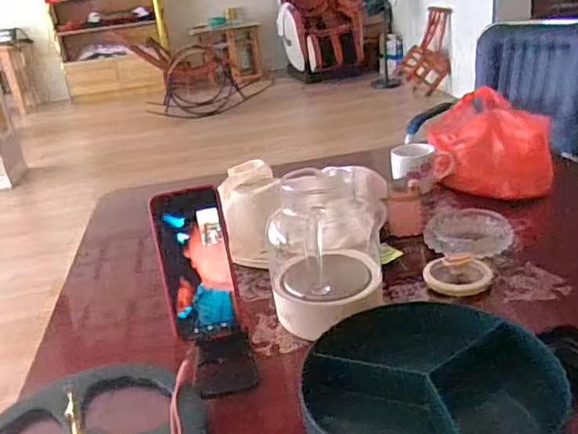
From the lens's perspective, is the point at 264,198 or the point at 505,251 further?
the point at 264,198

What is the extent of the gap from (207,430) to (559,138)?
166.4cm

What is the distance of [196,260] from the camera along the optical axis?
611mm

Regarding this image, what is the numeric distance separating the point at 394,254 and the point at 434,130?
0.44 metres

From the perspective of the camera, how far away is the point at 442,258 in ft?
2.56

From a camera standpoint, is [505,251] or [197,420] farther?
[505,251]

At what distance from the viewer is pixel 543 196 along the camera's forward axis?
3.181 feet

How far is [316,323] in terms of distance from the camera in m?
0.67

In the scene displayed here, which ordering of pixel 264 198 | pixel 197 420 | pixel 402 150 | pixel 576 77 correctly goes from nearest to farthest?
pixel 197 420
pixel 264 198
pixel 402 150
pixel 576 77

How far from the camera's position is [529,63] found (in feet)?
6.18

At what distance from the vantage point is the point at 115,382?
2.074 feet

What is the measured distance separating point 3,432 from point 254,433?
25.8cm

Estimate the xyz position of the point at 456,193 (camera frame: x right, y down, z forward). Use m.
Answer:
(0.313, -0.045, 1.048)

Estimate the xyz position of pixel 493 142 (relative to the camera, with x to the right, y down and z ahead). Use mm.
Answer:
(365, -132, 1000)

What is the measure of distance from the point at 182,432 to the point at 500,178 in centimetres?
69.1

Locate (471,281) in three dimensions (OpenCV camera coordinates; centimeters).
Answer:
(24.4, 8.7, 75.4)

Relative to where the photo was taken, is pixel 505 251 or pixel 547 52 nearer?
pixel 505 251

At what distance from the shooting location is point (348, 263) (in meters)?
0.72

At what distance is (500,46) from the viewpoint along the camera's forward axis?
1947mm

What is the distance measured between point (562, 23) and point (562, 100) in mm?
241

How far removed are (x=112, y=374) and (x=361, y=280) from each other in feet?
1.03

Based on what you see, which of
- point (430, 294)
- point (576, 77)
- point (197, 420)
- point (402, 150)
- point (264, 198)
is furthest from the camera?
point (576, 77)

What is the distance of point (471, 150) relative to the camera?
1029mm
